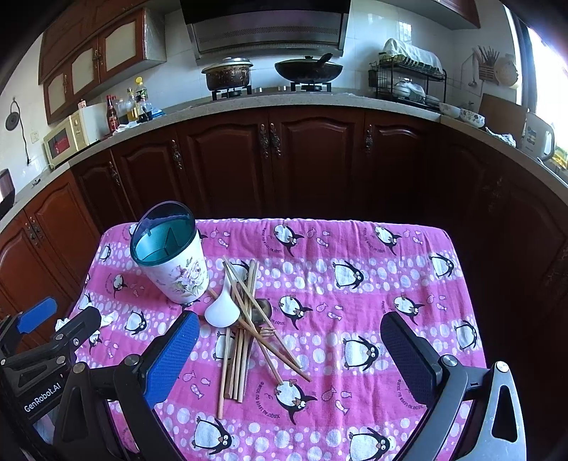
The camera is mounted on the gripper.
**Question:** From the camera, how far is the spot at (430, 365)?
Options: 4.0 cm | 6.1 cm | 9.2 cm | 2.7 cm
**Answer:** 6.1 cm

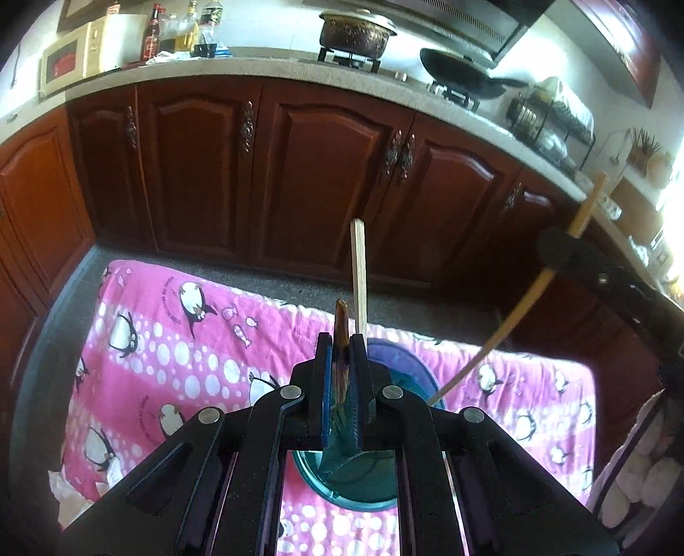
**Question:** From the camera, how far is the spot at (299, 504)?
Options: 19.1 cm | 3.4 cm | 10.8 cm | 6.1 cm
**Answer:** 19.1 cm

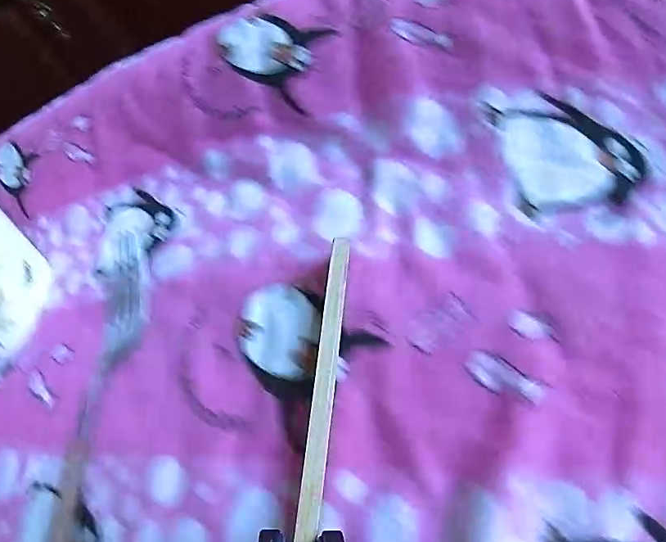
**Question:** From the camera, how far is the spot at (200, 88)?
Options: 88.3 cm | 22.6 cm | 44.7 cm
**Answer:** 22.6 cm

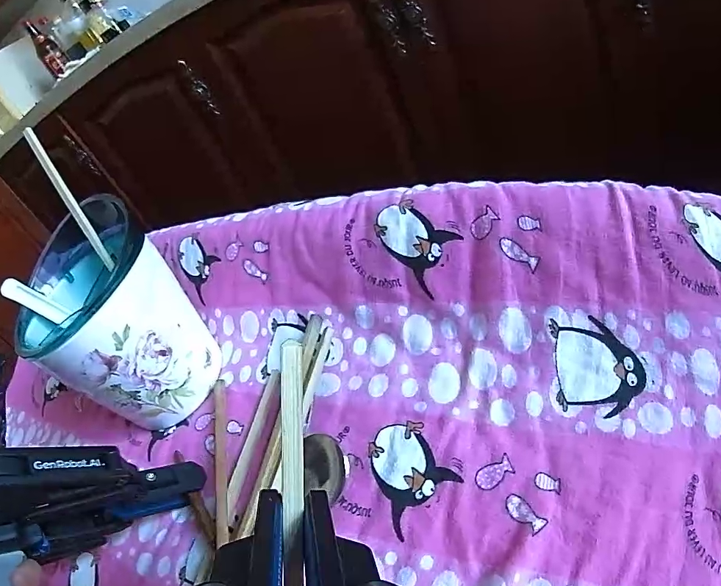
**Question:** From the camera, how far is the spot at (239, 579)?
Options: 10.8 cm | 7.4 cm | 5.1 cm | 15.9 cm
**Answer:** 7.4 cm

